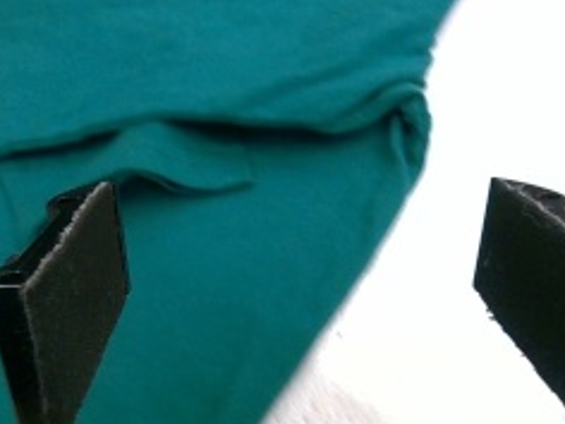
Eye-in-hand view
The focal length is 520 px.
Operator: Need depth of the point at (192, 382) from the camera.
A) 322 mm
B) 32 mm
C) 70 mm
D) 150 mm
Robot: D) 150 mm
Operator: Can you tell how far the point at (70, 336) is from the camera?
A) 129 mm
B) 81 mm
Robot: B) 81 mm
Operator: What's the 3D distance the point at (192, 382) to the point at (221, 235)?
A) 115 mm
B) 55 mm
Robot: B) 55 mm
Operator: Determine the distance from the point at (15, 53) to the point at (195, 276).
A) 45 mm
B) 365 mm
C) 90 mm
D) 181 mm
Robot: D) 181 mm
